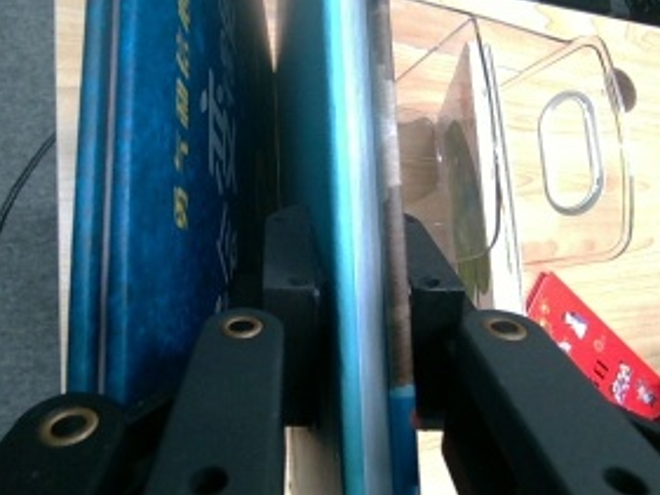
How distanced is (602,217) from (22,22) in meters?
1.031

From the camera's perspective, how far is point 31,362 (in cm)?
82.7

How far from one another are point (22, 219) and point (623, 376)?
0.904 meters

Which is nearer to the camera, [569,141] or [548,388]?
[548,388]

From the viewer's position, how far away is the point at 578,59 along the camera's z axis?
0.342 m

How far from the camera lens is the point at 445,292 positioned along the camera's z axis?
0.078 m

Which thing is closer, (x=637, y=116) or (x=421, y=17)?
(x=421, y=17)

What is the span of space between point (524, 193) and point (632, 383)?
199mm

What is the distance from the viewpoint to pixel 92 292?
0.077 meters

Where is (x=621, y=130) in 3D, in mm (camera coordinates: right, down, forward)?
(169, -69, 310)

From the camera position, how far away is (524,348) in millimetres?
71

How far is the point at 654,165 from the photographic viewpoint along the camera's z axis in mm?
570

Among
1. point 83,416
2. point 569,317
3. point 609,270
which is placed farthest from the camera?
point 609,270

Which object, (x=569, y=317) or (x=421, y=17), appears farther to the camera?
(x=569, y=317)

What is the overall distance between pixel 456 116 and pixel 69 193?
253mm

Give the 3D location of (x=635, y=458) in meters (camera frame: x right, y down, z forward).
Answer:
(0.030, 0.021, 0.054)

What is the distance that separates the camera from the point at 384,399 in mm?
72

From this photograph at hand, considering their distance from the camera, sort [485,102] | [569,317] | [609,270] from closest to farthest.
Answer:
[485,102], [569,317], [609,270]

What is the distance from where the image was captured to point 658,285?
541 millimetres

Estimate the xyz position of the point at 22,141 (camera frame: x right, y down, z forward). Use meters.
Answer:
(-0.557, -0.191, 0.874)

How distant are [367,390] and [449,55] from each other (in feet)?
1.095

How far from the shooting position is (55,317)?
2.797ft

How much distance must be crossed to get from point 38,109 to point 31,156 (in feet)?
0.303
